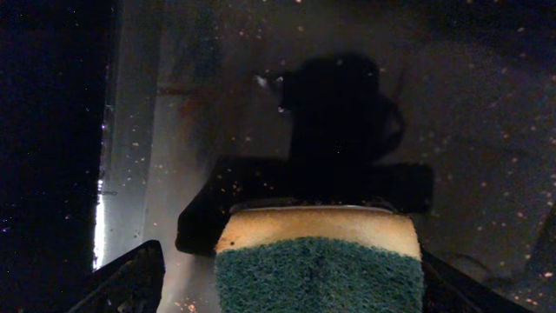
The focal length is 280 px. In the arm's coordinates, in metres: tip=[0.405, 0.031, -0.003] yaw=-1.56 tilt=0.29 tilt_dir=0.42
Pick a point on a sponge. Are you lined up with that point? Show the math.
Sponge: at (317, 266)
Where the gripper would land: (276, 257)
Gap right in the image ~ 0.013 m
Gap up in the image ~ 0.005 m (measured parallel to the ground, though from here the point appears below the landing spot)
Image right, in the arm's axes = (cos(yaw), sin(yaw)) = (cos(-1.56), sin(-1.56)) = (0.011, -1.000)
Image up, in the arm's axes = (-sin(yaw), cos(yaw)) = (1.000, 0.011)
Move = gap right * image right + gap up * image up = 0.013 * (0.011, -1.000) + 0.005 * (1.000, 0.011) = (0.005, -0.013) m
New position = tip + move = (0.405, 0.031) + (0.005, -0.013) = (0.410, 0.018) m
Length of the move = sqrt(0.005**2 + (-0.013)**2) = 0.014 m
Lined up (within 0.02 m)? 0.014 < 0.02, so yes
